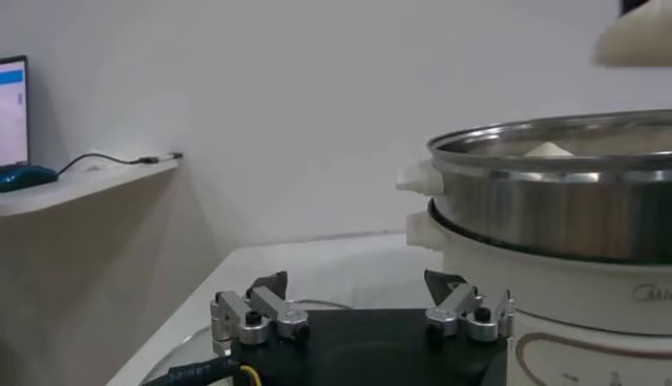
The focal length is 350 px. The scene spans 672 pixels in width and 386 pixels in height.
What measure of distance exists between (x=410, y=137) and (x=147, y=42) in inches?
21.66

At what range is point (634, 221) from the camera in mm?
209

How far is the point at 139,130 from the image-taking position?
72.1cm

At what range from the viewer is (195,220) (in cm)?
75.9

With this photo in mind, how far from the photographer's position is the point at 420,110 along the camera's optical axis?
654 millimetres

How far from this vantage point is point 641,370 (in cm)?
23.0

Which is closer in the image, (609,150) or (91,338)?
(609,150)

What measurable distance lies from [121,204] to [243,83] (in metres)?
0.393

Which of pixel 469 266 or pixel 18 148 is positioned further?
pixel 18 148

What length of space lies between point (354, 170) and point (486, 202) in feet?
1.449

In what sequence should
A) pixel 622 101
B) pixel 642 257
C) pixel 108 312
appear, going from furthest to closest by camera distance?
pixel 108 312 → pixel 622 101 → pixel 642 257

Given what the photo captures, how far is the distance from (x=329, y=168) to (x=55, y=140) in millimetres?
607

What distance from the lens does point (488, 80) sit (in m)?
0.627

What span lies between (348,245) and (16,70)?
78.0 centimetres

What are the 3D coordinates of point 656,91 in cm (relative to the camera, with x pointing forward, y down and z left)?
(60.7, -18.6, -56.4)

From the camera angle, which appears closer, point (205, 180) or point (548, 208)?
point (548, 208)

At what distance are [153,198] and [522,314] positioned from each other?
0.742 meters

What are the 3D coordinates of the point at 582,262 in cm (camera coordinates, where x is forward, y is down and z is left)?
(22.4, 4.3, -15.9)

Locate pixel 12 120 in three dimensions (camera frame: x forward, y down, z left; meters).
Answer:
(0.722, -0.161, 0.691)

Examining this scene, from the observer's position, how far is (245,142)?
705mm

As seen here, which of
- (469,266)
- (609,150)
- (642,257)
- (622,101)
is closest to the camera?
(642,257)

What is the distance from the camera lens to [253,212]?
0.742 metres

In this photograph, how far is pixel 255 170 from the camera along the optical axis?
718 mm
